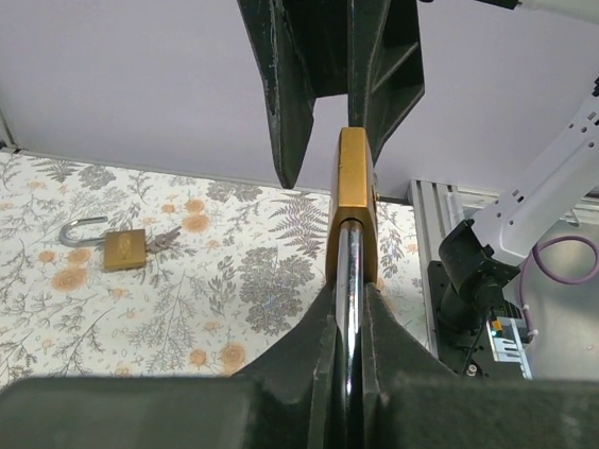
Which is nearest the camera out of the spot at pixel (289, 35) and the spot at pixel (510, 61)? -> the spot at pixel (289, 35)
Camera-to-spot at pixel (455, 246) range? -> 20.7 inches
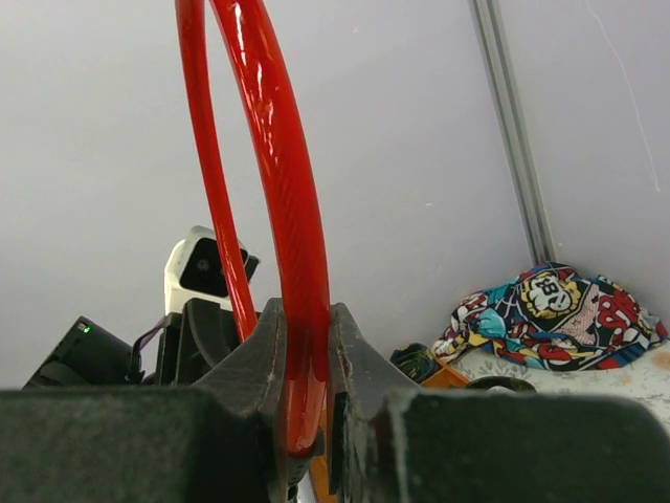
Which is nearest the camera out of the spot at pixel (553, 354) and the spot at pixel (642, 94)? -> the spot at pixel (642, 94)
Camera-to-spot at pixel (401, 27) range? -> 27.4 inches
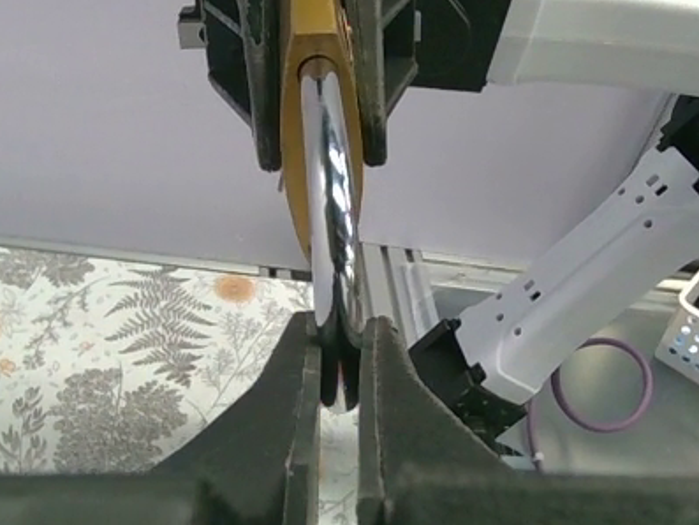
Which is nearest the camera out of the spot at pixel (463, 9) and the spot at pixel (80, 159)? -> the spot at pixel (463, 9)
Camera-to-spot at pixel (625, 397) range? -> 30.3 inches
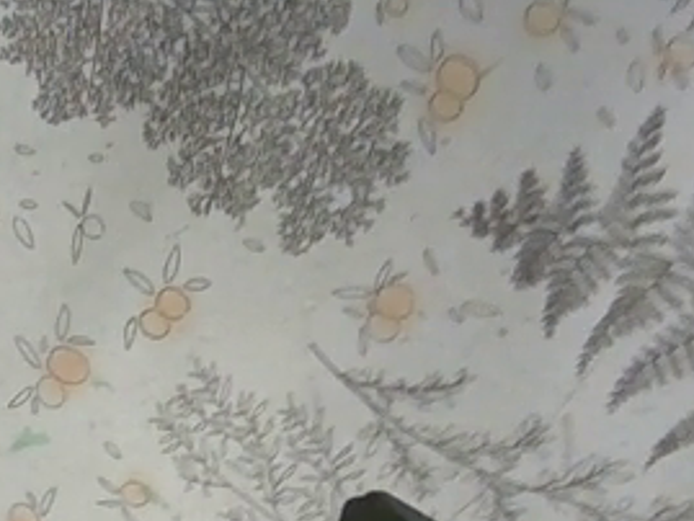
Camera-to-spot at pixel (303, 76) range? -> 12.1 inches
